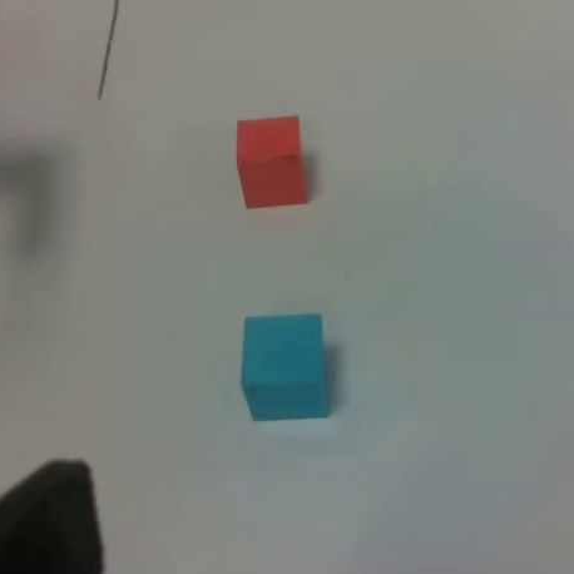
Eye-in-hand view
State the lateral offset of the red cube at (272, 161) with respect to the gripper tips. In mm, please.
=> Left: 40 mm.
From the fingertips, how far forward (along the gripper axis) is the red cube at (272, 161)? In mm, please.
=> Approximately 352 mm.
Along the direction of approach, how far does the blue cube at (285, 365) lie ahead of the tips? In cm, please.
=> Approximately 22.9 cm.
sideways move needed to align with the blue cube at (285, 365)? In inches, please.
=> Left: 1.1 in.
